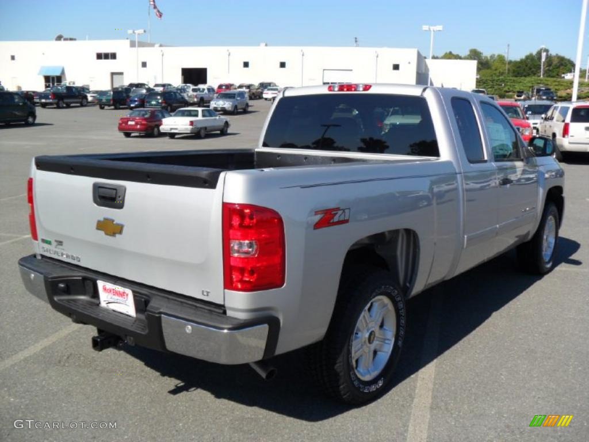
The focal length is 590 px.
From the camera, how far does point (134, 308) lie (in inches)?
131

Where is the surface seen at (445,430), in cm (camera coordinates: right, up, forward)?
(89, -123, 348)

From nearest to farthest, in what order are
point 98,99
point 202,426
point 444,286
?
point 202,426 → point 444,286 → point 98,99

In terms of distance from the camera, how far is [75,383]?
13.0 feet

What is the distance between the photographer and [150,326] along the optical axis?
3117 millimetres

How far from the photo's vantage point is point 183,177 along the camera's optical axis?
3.03m

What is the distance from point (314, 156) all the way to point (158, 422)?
255 cm

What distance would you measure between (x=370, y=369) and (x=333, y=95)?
8.13 ft

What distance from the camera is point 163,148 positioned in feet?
79.4

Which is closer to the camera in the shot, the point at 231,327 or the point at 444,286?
the point at 231,327

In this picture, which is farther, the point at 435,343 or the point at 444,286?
the point at 444,286

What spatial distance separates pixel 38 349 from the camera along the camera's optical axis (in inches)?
176

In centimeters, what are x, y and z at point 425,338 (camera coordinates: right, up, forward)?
(108, -97, 486)

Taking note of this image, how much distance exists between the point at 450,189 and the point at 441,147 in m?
0.39

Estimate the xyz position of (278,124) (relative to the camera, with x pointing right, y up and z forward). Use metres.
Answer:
(-0.15, 0.90, 5.48)

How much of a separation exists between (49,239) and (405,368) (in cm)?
264

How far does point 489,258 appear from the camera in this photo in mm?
5293

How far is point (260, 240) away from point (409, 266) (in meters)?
1.58

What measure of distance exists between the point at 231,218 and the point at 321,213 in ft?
1.73

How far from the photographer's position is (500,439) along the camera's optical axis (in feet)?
11.1

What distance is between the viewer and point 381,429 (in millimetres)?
3475

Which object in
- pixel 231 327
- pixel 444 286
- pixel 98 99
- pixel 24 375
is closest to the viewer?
pixel 231 327

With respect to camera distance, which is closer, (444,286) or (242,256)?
(242,256)
